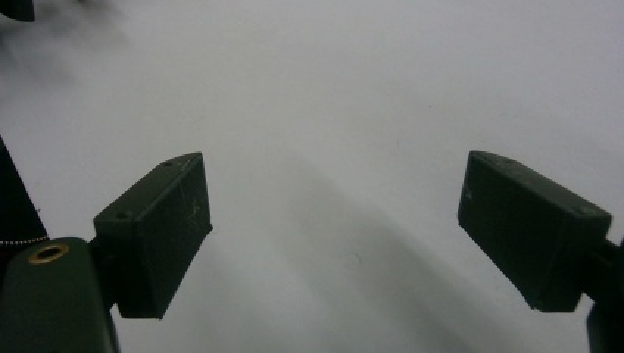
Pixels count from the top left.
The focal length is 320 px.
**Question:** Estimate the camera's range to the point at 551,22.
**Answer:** about 17.9 centimetres

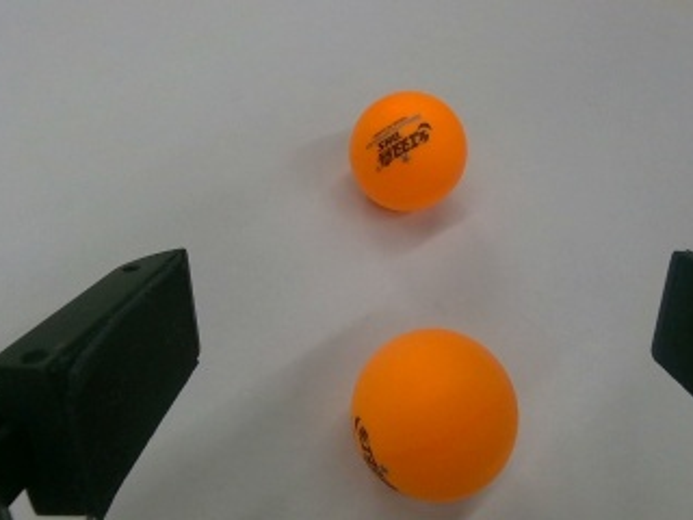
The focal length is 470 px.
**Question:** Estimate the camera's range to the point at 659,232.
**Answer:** about 18.1 centimetres

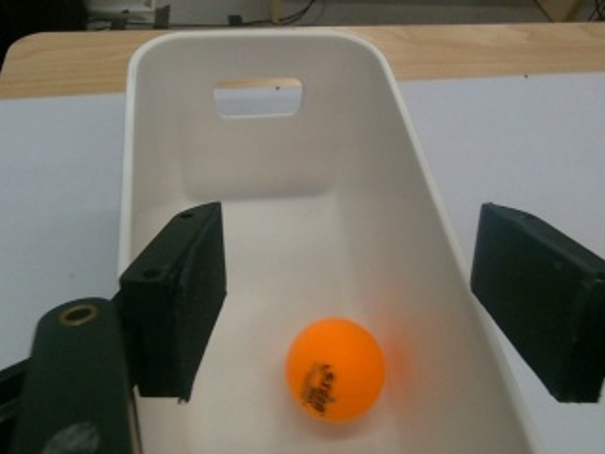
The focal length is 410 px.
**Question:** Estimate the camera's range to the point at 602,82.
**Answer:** about 33.0 centimetres

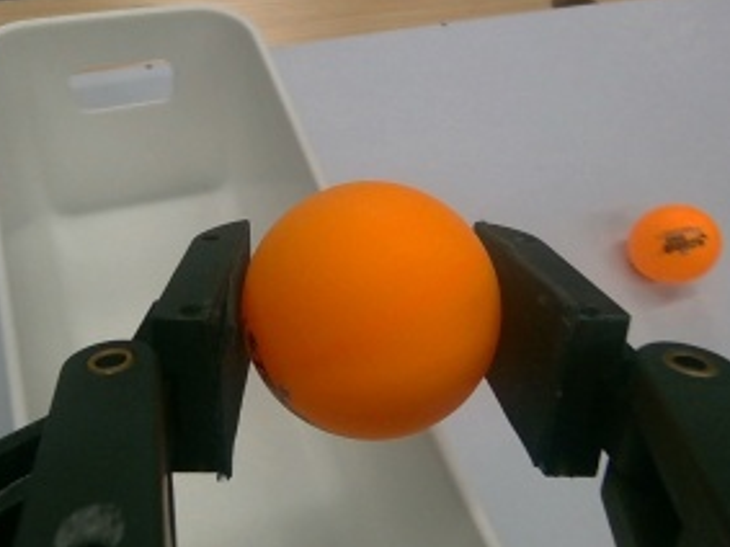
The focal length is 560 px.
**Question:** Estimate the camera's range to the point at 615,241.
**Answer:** about 32.2 centimetres

